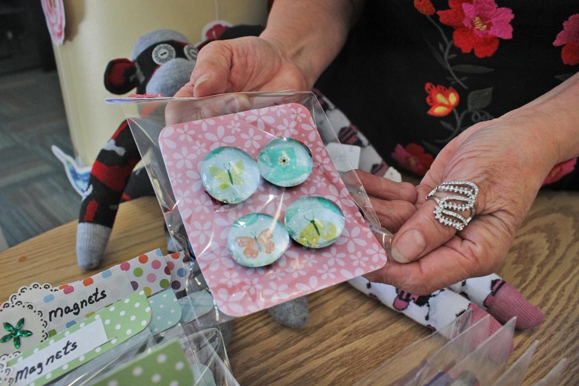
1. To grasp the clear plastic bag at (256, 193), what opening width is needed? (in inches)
around 3.3 in
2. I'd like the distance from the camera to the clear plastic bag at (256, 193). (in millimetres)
around 286 mm
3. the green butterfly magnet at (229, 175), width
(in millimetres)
around 26 mm
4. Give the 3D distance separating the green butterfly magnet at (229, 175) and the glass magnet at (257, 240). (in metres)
around 0.032 m
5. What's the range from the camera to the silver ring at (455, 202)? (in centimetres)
around 28.2 cm
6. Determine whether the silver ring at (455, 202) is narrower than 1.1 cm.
no
